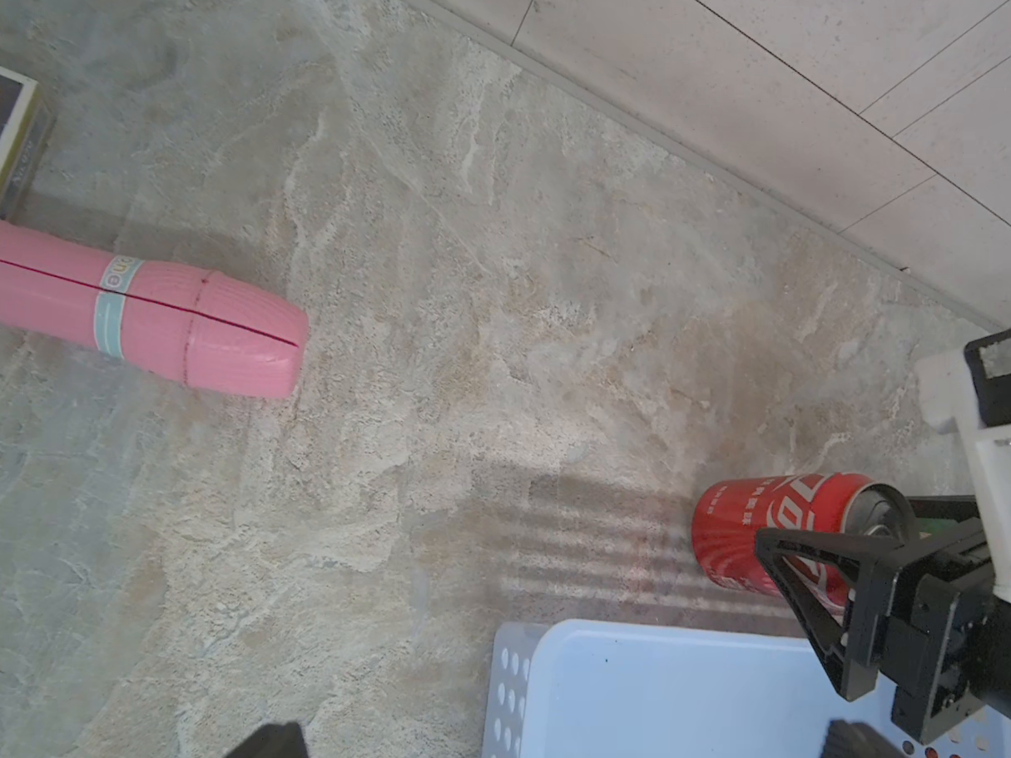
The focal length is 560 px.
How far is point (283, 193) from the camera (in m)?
0.271
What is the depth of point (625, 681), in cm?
31.0
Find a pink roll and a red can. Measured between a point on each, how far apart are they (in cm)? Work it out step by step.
Pink roll: at (166, 314), depth ≈ 20.5 cm
Red can: at (815, 502), depth ≈ 27.1 cm
Gap in the image plane ≈ 27.8 cm
Depth gap = 27.1 - 20.5 = 6.6 cm
Distance = √(gap in the image plane² + depth gap²) = √(27.8² + 6.6²) = 28.6 cm
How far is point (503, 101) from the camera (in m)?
0.337
